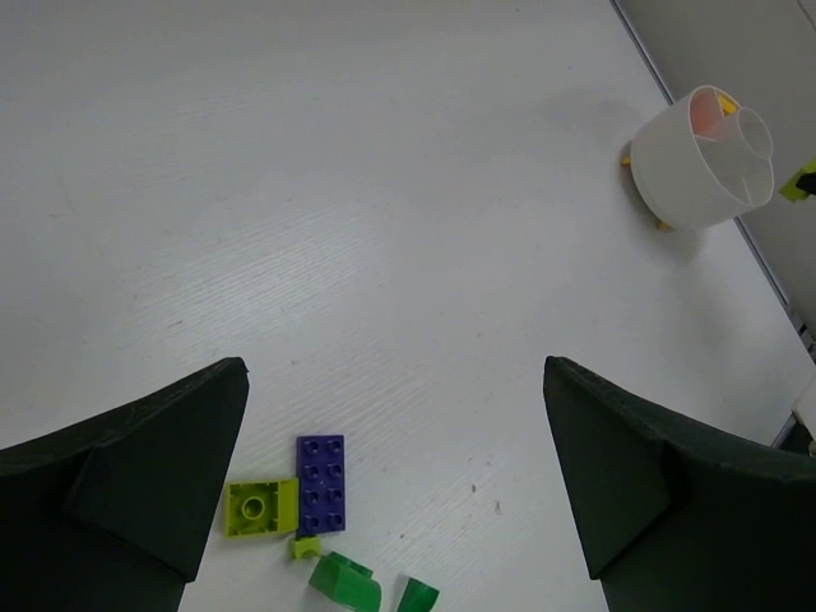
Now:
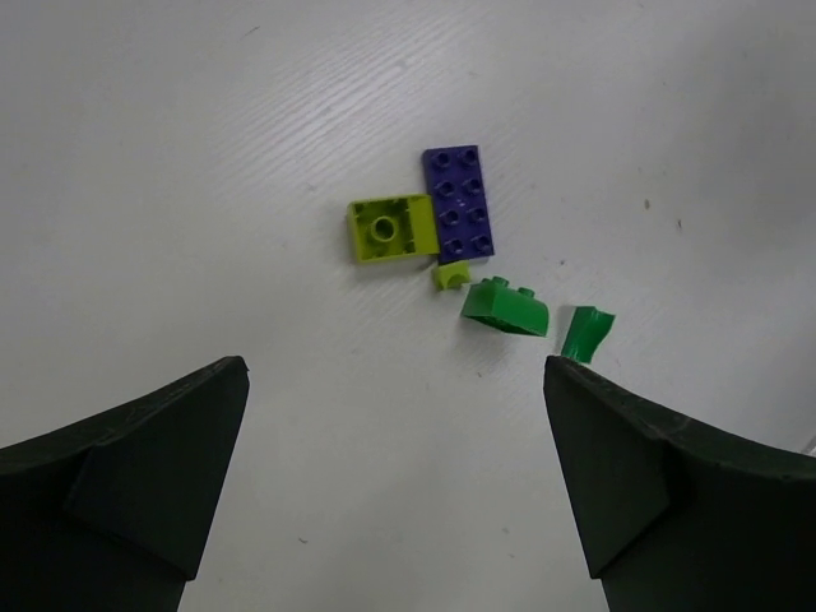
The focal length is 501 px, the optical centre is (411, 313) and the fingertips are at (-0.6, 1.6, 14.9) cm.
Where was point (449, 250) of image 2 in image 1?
[307, 526]
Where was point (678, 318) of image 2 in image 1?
[493, 590]
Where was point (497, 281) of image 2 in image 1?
[342, 561]
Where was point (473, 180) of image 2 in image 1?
[336, 465]
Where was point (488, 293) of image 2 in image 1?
[334, 571]
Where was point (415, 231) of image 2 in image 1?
[280, 512]
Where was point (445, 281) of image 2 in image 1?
[299, 554]
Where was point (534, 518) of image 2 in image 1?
out of view
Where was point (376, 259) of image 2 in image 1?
[241, 536]
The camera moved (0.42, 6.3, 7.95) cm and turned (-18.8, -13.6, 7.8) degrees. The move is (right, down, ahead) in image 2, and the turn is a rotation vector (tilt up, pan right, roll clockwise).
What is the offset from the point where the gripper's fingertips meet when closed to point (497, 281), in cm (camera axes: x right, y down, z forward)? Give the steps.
Same point in image 1: (342, 561)
Lens distortion: small
Without the rotation = (342, 561) rotated by (18.8, 13.6, -7.8) degrees = (484, 378)
Parallax in y = 378 - 281 = 97 px
Pixels from centre = 378 - 313 = 65 px
Depth = (focal length * move down - pixels from centre * move ahead) / parallax = (501 * 6.3 - 65 * 7.95) / 97 = (3156.3 - 516.75) / 97 = 2639.55 / 97 = 27.2 cm
Right of the camera = (x - centre x) * depth / focal length = (497 - 411) * 27.2 / 501 = 4.7 cm
Down from the camera = (y - centre y) * depth / focal length = (281 - 313) * 27.2 / 501 = -1.7 cm
From the fingertips = (right, down, depth) - fingertips = (4.7, -1.7, 27.2) - (-0.6, 1.6, 14.9) = (5.3, -3.3, 12.3) cm
Is that point where the fingertips would close? no
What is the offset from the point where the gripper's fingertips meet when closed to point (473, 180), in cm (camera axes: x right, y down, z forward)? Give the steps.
Same point in image 1: (336, 465)
Lens distortion: small
Without the rotation = (336, 465) rotated by (18.8, 13.6, -7.8) degrees = (466, 296)
Parallax in y = 296 - 180 = 116 px
Pixels from centre = 296 - 313 = -17 px
Depth = (focal length * move down - pixels from centre * move ahead) / parallax = (501 * 6.3 - (-17) * 7.95) / 116 = (3156.3 - (-135.15)) / 116 = 3291.45 / 116 = 28.4 cm
Right of the camera = (x - centre x) * depth / focal length = (473 - 411) * 28.4 / 501 = 3.5 cm
Down from the camera = (y - centre y) * depth / focal length = (180 - 313) * 28.4 / 501 = -7.5 cm
From the fingertips = (right, down, depth) - fingertips = (3.5, -7.5, 28.4) - (-0.6, 1.6, 14.9) = (4.1, -9.1, 13.5) cm
Is that point where the fingertips would close? no
